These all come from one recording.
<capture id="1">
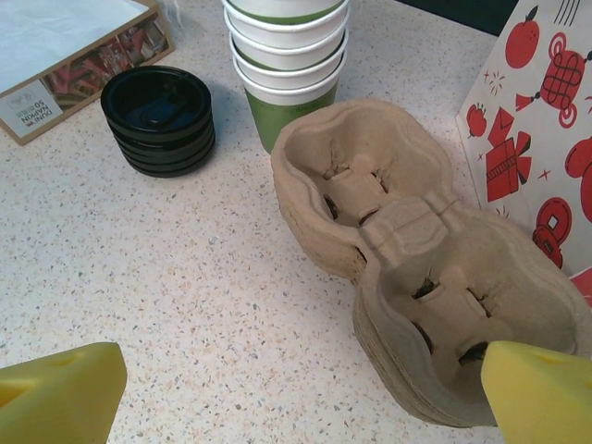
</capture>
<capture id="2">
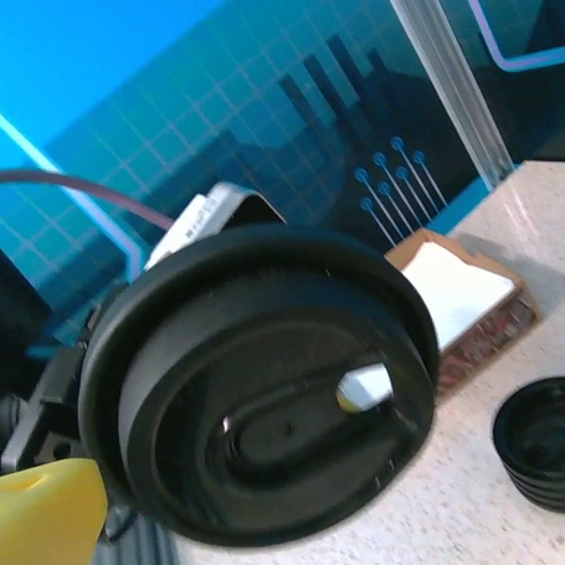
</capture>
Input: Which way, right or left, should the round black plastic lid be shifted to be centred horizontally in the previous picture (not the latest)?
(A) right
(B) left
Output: (A)
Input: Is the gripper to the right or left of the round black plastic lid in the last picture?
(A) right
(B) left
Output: (B)
